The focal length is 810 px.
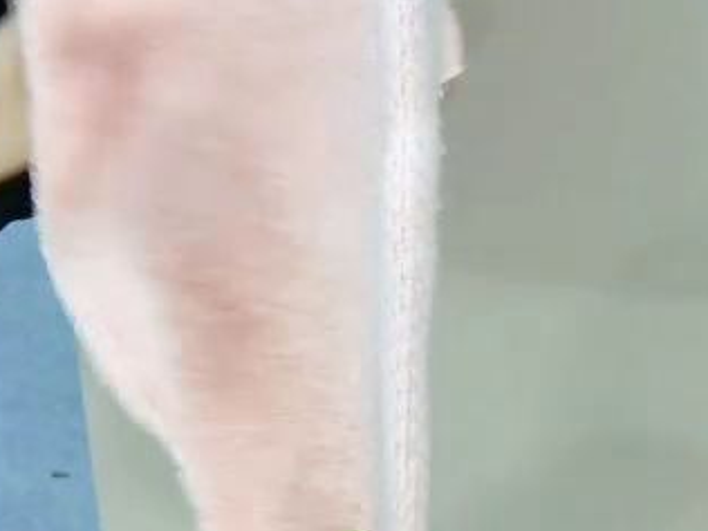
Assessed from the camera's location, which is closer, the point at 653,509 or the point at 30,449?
the point at 653,509

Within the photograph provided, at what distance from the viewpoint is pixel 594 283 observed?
1.584 feet

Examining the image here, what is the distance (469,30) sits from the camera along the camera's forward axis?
1.576 ft

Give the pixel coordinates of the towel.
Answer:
(240, 218)

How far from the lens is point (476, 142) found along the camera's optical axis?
19.22 inches

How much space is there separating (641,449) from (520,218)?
16.7cm

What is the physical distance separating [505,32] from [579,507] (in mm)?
308

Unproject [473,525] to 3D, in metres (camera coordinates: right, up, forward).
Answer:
(0.080, -0.174, 0.524)

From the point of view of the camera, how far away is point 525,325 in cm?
49.7

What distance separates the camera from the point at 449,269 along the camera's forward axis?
504 millimetres

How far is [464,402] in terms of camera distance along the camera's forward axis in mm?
514

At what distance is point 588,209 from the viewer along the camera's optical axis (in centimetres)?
47.8

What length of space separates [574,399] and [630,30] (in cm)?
23.3

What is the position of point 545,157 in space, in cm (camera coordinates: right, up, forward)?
(11.5, 6.6, 48.0)

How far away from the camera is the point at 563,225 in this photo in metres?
0.48

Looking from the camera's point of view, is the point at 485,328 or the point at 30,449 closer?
the point at 485,328

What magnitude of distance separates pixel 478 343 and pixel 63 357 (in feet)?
4.35

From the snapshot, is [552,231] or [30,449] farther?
[30,449]
